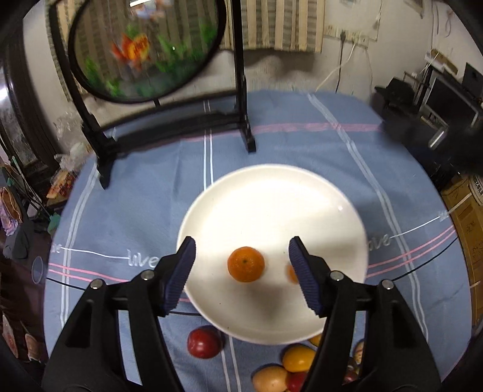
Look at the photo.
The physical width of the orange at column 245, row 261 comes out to 43 millimeters.
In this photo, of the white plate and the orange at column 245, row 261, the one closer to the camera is the orange.
